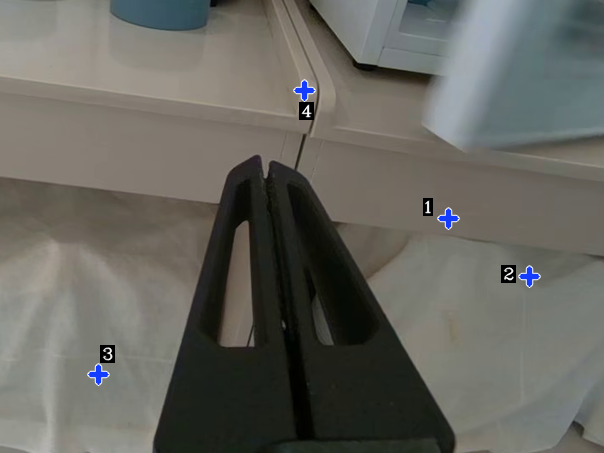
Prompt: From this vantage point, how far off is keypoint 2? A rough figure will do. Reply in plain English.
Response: The distance from the camera to keypoint 2 is 0.79 m.

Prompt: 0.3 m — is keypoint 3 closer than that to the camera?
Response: no

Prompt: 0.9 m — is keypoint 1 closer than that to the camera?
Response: yes

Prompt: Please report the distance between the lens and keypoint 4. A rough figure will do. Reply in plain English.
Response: The distance from the camera to keypoint 4 is 0.48 m.

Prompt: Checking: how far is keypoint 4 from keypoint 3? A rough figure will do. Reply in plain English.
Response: From keypoint 4 to keypoint 3 it is 0.49 m.

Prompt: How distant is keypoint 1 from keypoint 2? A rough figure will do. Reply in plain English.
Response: The distance from keypoint 2 to keypoint 1 is 0.27 m.

